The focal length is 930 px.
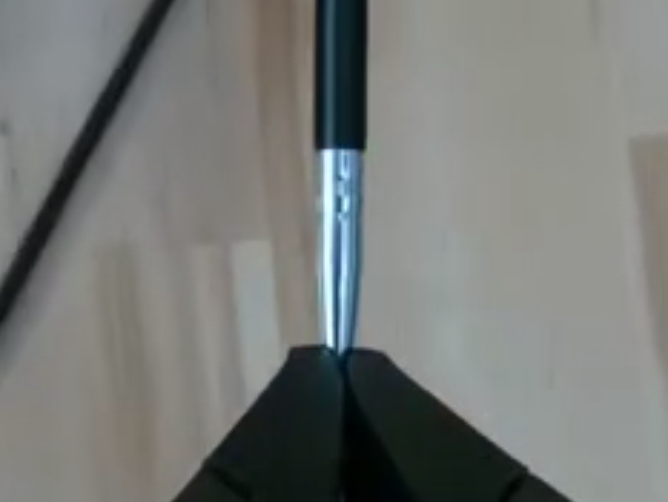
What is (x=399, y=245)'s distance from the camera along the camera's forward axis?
21.8 centimetres

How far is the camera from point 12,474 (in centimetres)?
18.8

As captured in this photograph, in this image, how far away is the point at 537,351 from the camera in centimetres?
22.4

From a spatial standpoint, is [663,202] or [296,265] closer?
[296,265]

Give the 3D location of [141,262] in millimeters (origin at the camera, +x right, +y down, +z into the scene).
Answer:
(-42, 3, 201)

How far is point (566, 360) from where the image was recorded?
8.91 inches

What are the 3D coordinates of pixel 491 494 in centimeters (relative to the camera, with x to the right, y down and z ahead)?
(1.2, 1.9, 7.2)

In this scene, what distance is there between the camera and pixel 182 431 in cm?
19.9

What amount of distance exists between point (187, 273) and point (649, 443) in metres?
0.118

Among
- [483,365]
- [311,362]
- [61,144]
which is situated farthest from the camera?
[483,365]

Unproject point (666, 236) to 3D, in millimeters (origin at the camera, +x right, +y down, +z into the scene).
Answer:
(82, -4, 238)

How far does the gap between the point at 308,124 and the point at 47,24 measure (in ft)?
0.206

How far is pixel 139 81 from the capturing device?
205mm

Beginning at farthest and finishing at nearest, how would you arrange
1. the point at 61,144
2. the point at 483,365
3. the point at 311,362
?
the point at 483,365, the point at 61,144, the point at 311,362

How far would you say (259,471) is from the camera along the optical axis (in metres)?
0.074

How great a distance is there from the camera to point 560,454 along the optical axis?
0.223m

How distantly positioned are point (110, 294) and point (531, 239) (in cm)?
10.1

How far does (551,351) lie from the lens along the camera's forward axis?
22.5cm

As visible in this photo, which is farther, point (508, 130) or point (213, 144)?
point (508, 130)

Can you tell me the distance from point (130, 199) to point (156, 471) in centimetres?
5.9

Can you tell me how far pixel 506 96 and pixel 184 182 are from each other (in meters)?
0.082
